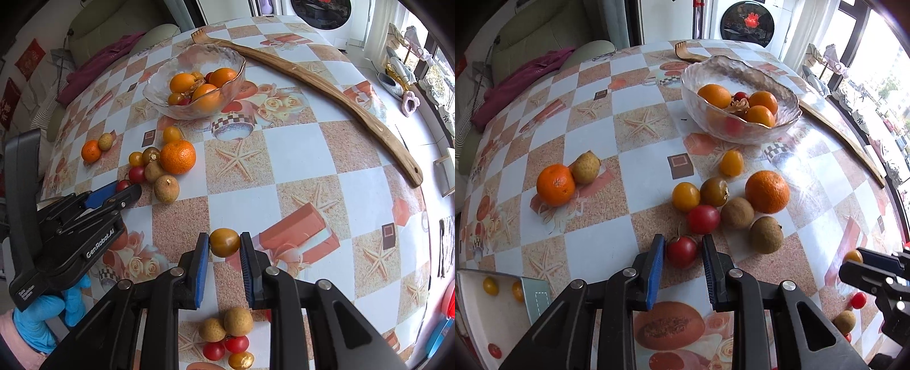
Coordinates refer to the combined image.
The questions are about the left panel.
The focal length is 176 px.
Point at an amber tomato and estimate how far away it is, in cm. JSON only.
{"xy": [225, 242], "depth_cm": 11.3}
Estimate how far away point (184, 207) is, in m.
0.174
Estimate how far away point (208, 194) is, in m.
0.172
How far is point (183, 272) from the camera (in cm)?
7.3
